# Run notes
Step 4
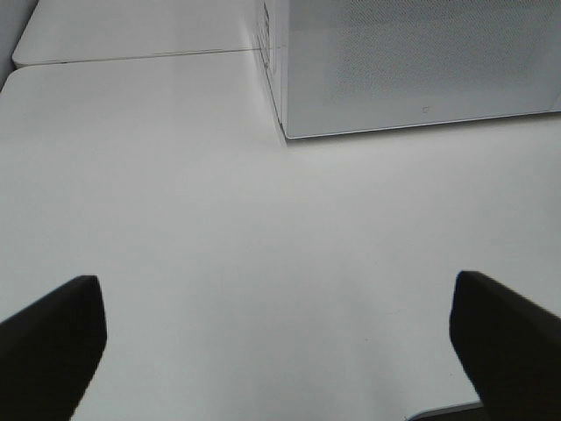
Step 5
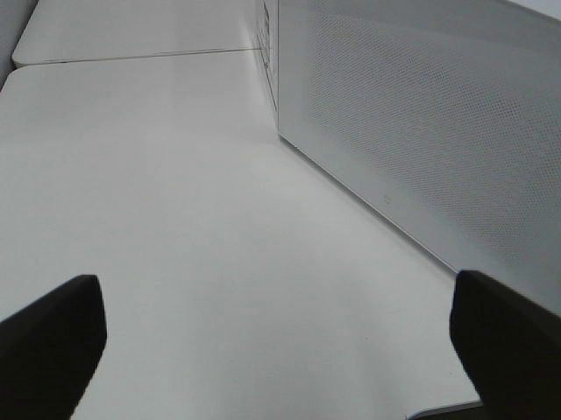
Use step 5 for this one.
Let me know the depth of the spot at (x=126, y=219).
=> The camera is separated from the spot at (x=126, y=219) by 0.458 m.
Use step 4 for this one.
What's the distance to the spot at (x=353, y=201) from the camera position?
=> Seen from the camera, the spot at (x=353, y=201) lies at a depth of 0.461 m.
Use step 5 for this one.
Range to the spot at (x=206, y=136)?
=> The distance from the camera to the spot at (x=206, y=136) is 0.543 m.
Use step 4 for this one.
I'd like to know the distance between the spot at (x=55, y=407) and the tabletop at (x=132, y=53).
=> The distance separating the spot at (x=55, y=407) and the tabletop at (x=132, y=53) is roughly 0.668 m.
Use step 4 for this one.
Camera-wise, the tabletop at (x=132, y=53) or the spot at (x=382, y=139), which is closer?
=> Measured from the camera, the closer of the tabletop at (x=132, y=53) and the spot at (x=382, y=139) is the spot at (x=382, y=139).
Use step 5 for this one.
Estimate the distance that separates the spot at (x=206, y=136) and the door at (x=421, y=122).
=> The distance of the spot at (x=206, y=136) from the door at (x=421, y=122) is about 0.293 m.
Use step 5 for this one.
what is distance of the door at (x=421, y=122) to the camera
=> From where the picture was taken, the door at (x=421, y=122) is about 0.329 m away.
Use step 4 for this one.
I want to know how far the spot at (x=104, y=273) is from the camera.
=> The image puts the spot at (x=104, y=273) at a depth of 0.415 m.
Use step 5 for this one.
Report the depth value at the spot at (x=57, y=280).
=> The depth of the spot at (x=57, y=280) is 0.412 m.
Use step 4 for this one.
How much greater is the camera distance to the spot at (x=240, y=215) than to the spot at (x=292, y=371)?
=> The spot at (x=240, y=215) sits deeper in the scene than the spot at (x=292, y=371), by 0.110 m.
